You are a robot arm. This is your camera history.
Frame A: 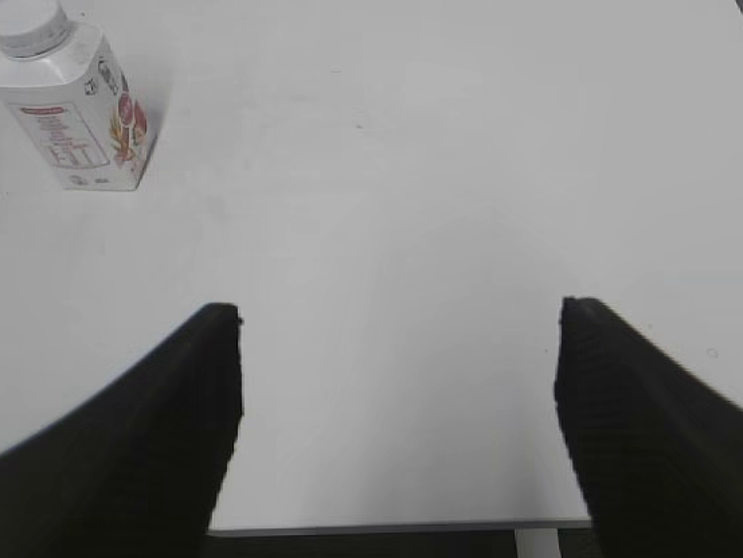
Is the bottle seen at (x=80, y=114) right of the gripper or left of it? Left.
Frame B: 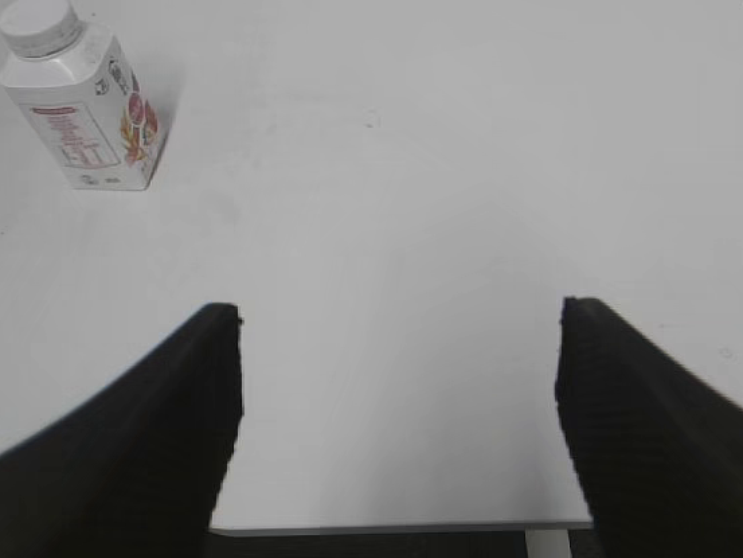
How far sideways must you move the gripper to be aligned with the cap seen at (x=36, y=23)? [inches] Left by 7.6 in.
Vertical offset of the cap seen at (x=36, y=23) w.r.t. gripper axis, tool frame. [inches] Up by 0.7 in.
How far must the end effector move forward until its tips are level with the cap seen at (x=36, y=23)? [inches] Roughly 10.9 in.
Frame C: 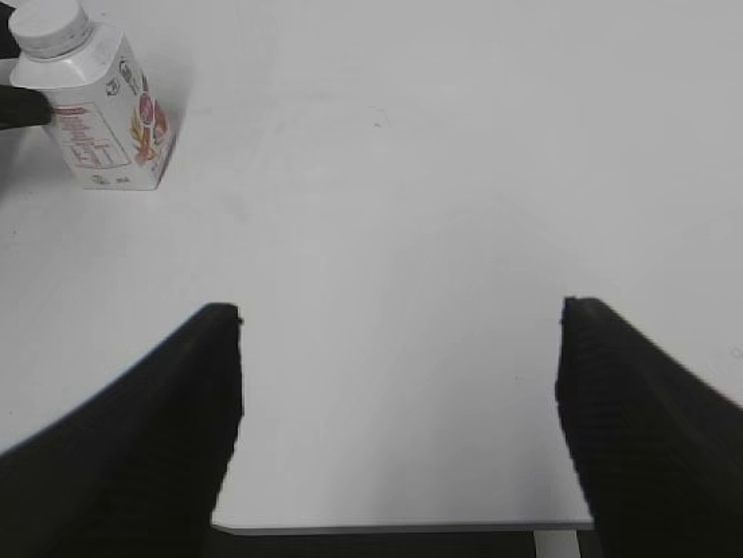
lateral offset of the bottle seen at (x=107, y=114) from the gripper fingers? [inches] Left by 6.7 in.
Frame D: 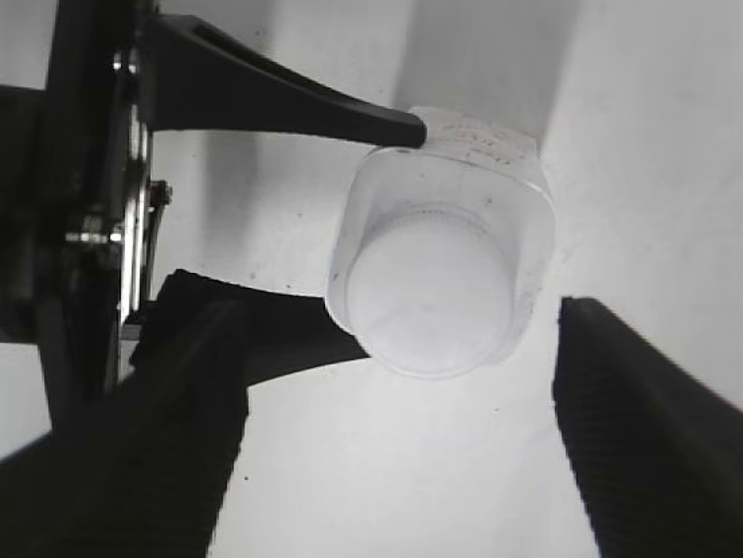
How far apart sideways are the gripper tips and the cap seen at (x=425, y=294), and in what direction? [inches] Right by 0.2 in.
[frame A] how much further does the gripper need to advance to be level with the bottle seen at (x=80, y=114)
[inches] Roughly 11.2 in.
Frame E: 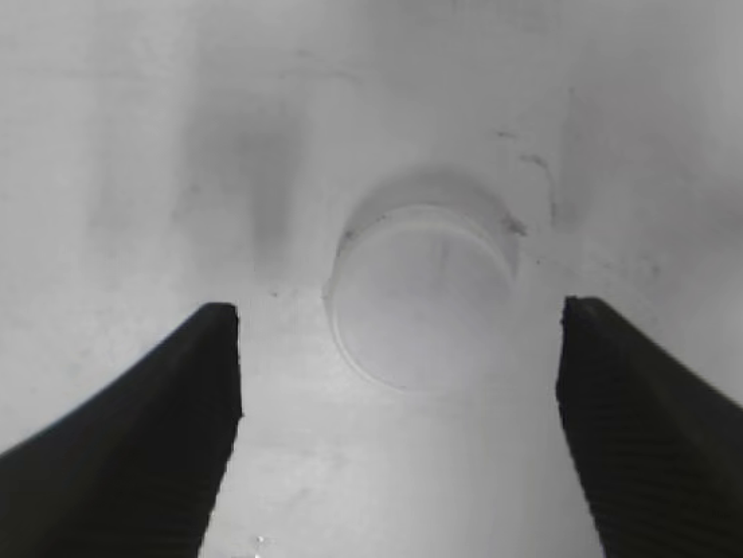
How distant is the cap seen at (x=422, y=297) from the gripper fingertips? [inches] Roughly 0.8 in.
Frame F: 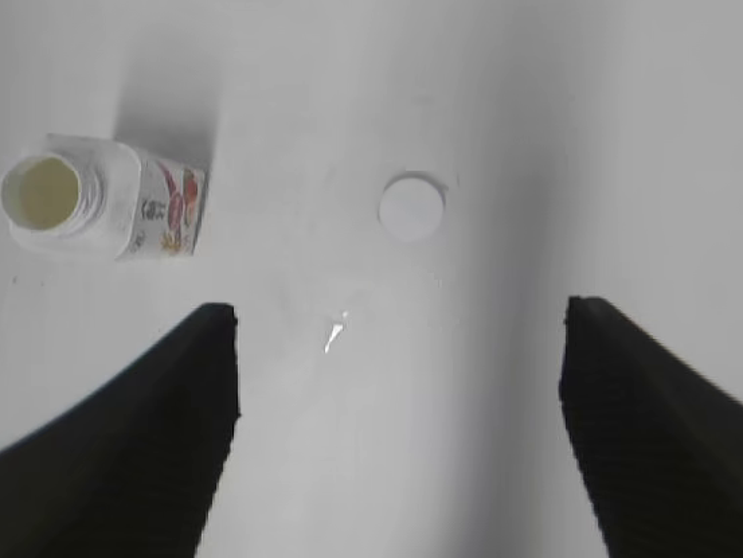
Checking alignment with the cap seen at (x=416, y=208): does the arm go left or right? Right.
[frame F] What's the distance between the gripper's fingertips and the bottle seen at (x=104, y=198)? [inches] Roughly 8.8 in.
